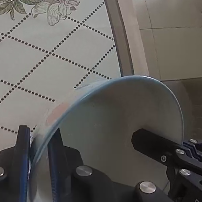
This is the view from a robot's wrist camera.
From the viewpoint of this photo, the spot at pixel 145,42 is 120.6cm away.
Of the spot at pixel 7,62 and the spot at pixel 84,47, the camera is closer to the spot at pixel 7,62.
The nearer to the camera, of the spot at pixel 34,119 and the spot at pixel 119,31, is the spot at pixel 34,119.
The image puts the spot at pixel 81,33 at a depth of 27.4cm.
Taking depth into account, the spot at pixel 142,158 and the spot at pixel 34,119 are 14.9cm apart.
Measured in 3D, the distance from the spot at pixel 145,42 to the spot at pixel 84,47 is 101.0cm.
